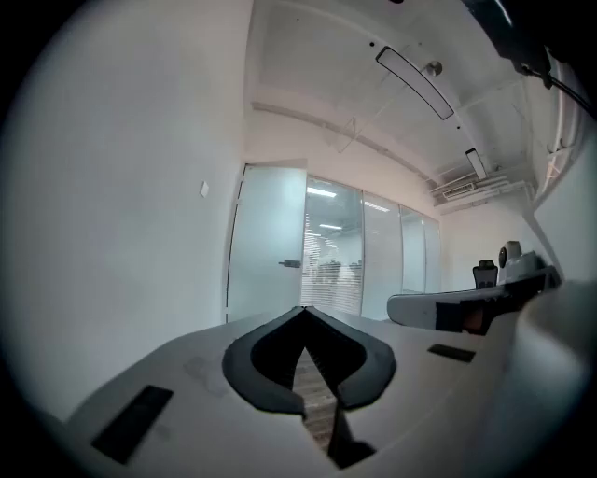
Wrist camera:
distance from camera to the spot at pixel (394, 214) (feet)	8.3
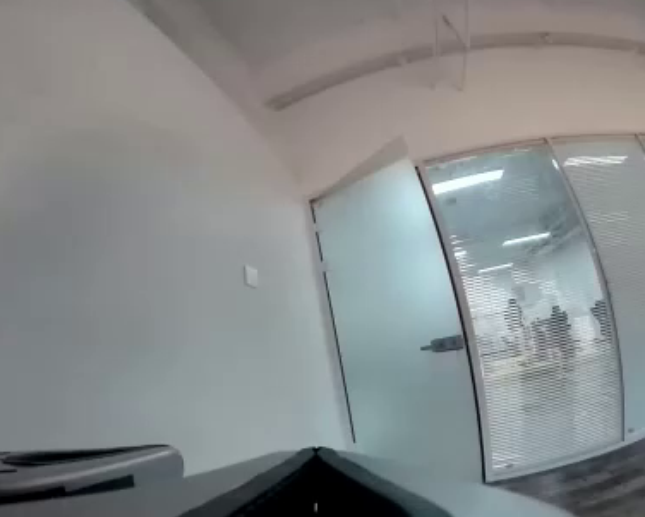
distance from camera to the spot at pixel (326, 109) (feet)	7.9
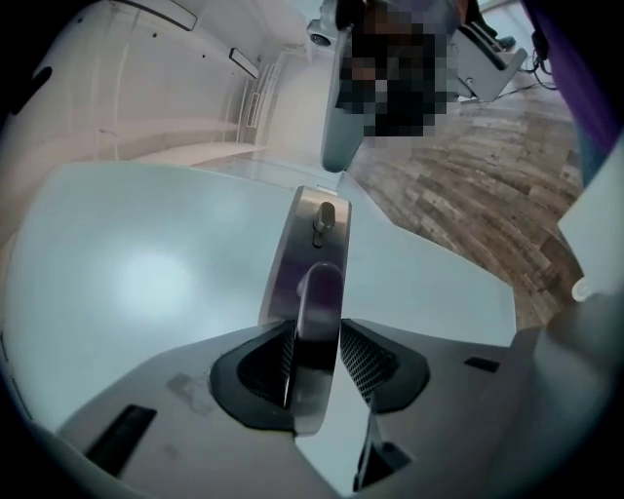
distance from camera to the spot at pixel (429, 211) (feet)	3.6
